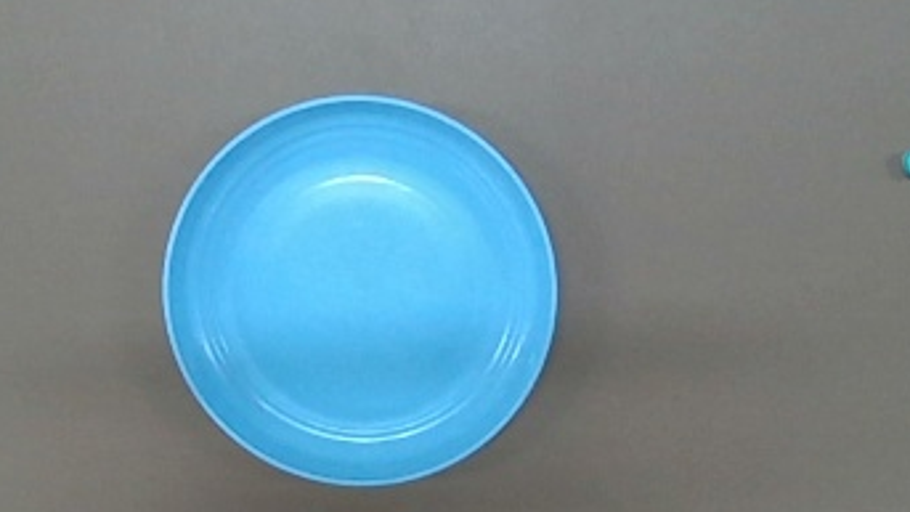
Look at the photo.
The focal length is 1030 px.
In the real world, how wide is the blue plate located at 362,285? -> 19.7 cm
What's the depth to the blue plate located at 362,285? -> 53.3 cm
